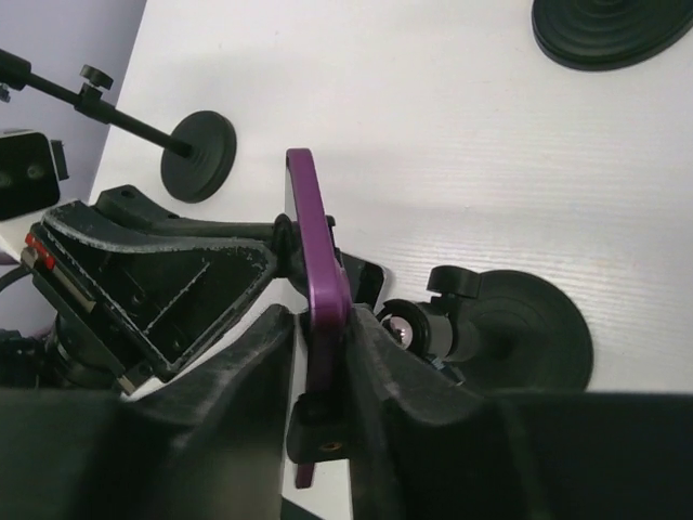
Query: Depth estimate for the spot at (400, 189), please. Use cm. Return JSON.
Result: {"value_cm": 41.2}
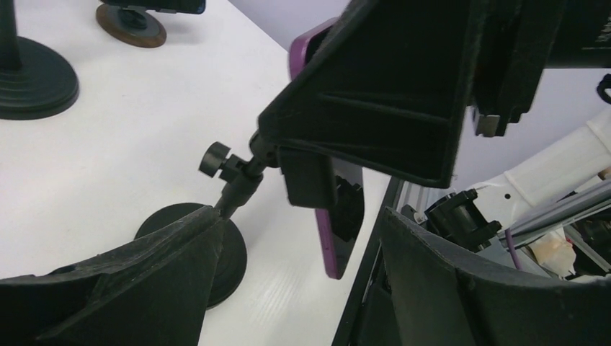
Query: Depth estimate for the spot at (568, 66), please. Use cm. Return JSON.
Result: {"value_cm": 11.0}
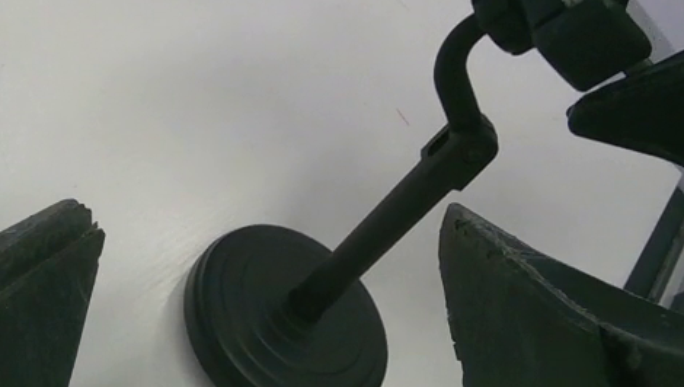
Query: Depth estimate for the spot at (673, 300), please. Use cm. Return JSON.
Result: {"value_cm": 55.4}
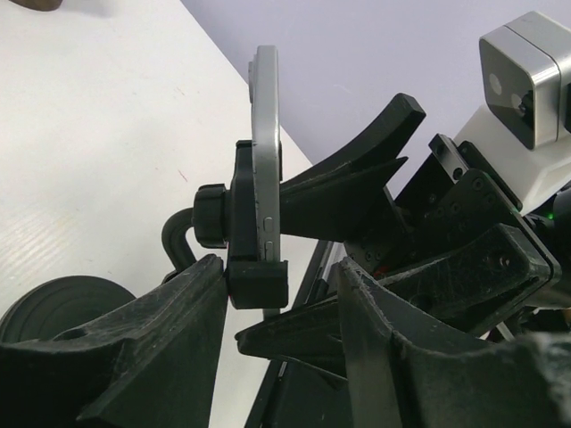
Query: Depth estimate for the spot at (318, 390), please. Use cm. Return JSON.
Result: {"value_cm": 44.9}
